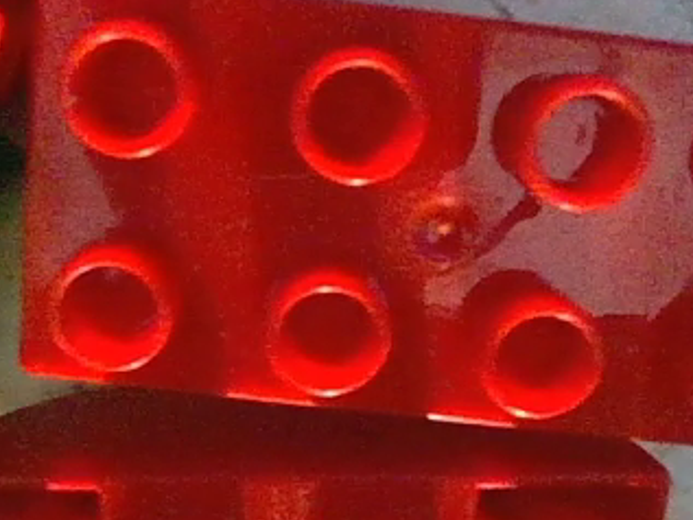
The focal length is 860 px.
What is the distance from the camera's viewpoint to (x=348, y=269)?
63 mm

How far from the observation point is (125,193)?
0.061 m

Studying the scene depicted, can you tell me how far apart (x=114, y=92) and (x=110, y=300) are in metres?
0.015

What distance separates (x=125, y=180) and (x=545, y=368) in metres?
0.035

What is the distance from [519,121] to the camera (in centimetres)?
6.1

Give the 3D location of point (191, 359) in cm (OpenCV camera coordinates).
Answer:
(-1.2, 0.8, 6.5)

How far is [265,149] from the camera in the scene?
61 mm

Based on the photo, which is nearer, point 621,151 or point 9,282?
point 621,151

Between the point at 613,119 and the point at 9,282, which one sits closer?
the point at 613,119

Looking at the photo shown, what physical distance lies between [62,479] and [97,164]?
0.028 m

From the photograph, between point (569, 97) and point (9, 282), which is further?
point (9, 282)

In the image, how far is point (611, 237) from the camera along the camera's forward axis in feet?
0.212

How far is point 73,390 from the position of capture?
0.291ft

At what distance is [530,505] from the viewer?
7.3cm

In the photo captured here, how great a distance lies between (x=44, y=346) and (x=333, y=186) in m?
0.025

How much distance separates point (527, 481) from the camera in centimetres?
7.1

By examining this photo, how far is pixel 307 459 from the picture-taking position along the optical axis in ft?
0.240

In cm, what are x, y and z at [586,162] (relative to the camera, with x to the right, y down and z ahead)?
(1.7, -0.7, 6.3)

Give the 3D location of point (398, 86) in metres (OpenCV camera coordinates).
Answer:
(0.004, -0.012, 0.059)
